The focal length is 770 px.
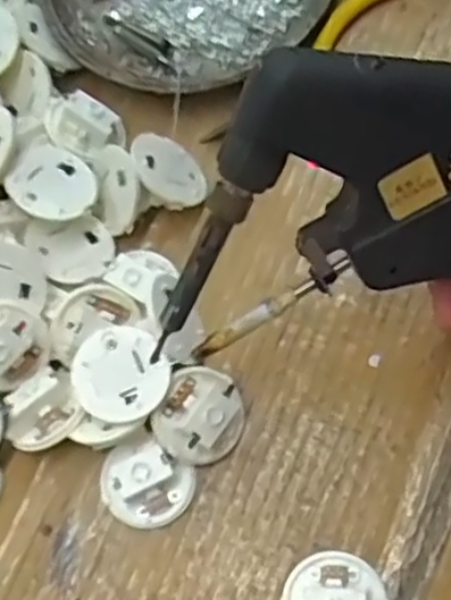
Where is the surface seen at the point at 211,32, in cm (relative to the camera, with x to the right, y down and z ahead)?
(-0.7, -13.0, 39.0)

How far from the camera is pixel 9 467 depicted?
12.69 inches

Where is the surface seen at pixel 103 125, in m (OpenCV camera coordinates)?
(-0.055, -0.078, 0.354)

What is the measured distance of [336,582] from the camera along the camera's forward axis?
28.4 cm

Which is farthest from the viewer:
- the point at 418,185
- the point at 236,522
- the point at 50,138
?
the point at 50,138

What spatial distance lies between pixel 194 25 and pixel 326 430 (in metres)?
0.211

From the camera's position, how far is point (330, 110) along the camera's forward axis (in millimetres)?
218

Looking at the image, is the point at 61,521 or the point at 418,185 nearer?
the point at 418,185

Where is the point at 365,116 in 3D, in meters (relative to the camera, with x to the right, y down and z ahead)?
(0.038, -0.050, 0.219)

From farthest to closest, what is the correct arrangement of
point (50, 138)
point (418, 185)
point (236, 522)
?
point (50, 138), point (236, 522), point (418, 185)

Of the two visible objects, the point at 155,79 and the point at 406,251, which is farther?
the point at 155,79

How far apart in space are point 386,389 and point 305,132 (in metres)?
0.140

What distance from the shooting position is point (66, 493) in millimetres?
317

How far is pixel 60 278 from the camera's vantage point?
1.098 ft

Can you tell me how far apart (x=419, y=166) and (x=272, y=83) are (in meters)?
0.048

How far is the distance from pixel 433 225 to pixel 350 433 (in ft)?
0.357

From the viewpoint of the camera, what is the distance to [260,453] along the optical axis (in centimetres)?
31.5

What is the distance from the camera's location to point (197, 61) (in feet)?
1.262

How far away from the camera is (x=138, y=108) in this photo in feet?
1.229

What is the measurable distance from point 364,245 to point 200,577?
0.495 feet

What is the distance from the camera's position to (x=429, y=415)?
0.314 meters

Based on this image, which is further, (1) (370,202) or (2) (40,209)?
(2) (40,209)

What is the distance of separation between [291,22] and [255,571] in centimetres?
25.8
